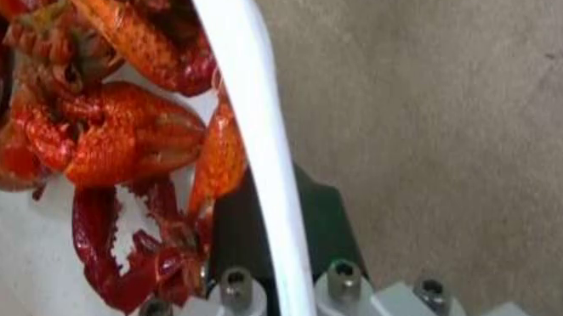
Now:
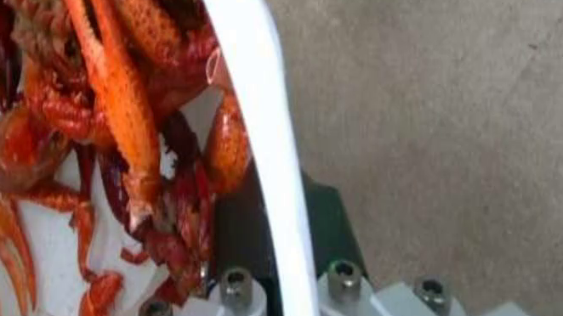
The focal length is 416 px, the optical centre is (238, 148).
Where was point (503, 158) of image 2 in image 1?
[522, 169]
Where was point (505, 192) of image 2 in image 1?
[524, 204]
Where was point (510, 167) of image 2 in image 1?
[529, 179]
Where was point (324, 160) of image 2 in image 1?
[338, 176]
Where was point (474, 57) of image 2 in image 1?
[489, 68]
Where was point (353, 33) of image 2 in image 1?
[365, 48]
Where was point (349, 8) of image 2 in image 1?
[362, 23]
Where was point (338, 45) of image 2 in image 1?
[351, 60]
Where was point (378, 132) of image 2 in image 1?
[393, 147]
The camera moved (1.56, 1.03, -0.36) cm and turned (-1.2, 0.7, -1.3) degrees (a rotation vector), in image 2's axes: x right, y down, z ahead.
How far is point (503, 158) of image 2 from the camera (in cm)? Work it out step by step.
In image 1: (522, 169)
Lens distortion: small
With the camera's turn undone = (522, 169) rotated by (1.2, -0.7, 1.3) degrees = (514, 166)
Disparity in x = 514 - 503 = 11 px
Pixels from centre = 514 - 238 = 276 px
Depth = (focal length * move right - pixels from centre * move ahead) / disparity = (416 * 1.56 - 276 * (-0.36)) / 11 = (648.96 - (-99.36)) / 11 = 748.32 / 11 = 68.0 cm
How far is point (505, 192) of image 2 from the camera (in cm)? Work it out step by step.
In image 1: (524, 204)
Lens distortion: small, but non-square pixels can throw off triangulation
Depth: about 68.0 cm
